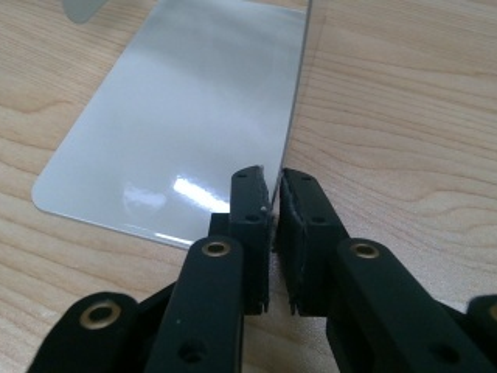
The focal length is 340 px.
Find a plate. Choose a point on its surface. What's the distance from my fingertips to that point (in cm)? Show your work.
Where the fingertips would meet: pixel (269, 206), depth ≈ 11.2 cm
Plate: pixel (179, 117), depth ≈ 13.8 cm
Ahead = object depth - fingertip depth = 13.8 - 11.2 = 2.6 cm
Right of the fingertips ≈ -3.5 cm
Down from the fingertips ≈ -3.5 cm
Straight-line distance = √(ahead² + right² + down²) = √(2.6² + (-3.5)² + (-3.5)²) = 5.6 cm
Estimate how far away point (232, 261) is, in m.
0.066
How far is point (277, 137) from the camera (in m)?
0.132
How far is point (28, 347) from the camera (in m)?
0.095
